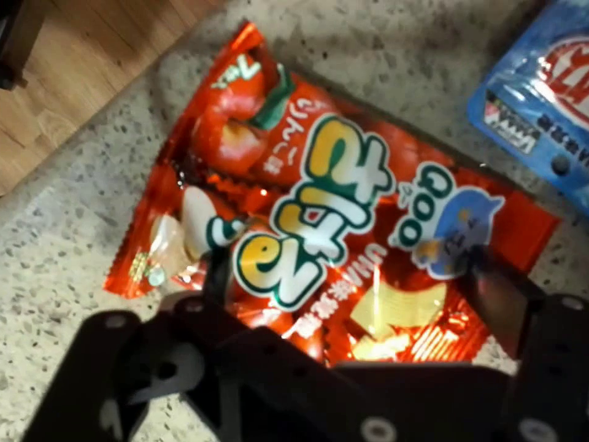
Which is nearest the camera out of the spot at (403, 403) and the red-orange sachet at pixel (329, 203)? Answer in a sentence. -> Of the red-orange sachet at pixel (329, 203) and the spot at (403, 403), the one nearer the lens is the spot at (403, 403).
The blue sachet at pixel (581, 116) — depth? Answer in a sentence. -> The z-distance from the camera to the blue sachet at pixel (581, 116) is 6.4 inches.
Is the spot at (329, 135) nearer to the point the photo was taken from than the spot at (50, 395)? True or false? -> False.
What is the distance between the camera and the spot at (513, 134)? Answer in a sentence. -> From the lens, the spot at (513, 134) is about 6.4 inches away.
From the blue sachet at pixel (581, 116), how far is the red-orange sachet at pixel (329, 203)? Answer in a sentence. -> The distance separating the blue sachet at pixel (581, 116) and the red-orange sachet at pixel (329, 203) is roughly 3.7 inches.
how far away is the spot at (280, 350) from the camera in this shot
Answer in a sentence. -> Relative to the camera, the spot at (280, 350) sits at a depth of 3.6 inches.
